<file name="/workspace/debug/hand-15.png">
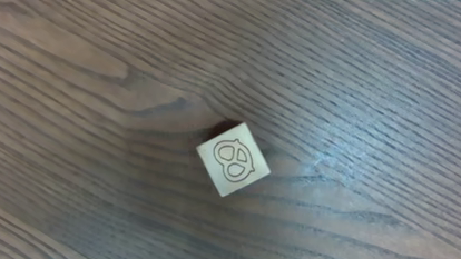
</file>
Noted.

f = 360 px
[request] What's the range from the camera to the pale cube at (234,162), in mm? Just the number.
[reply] 189
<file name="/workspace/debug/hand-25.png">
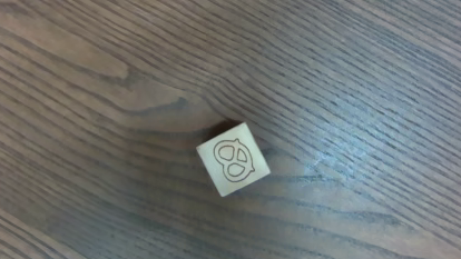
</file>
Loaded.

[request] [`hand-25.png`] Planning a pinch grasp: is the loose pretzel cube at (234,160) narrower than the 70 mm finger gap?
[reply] Yes
